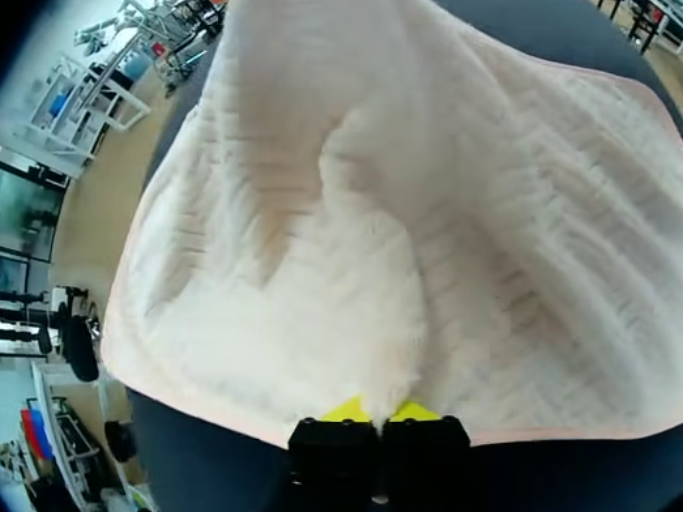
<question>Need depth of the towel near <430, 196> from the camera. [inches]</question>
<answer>Looks like 5.6 inches.</answer>
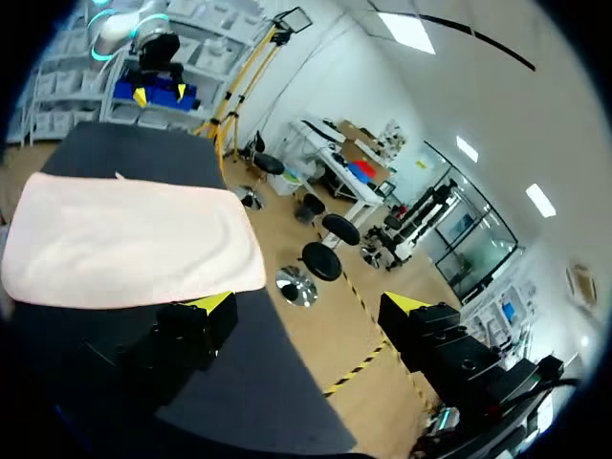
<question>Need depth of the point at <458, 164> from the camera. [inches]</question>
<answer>Looks like 141.3 inches.</answer>
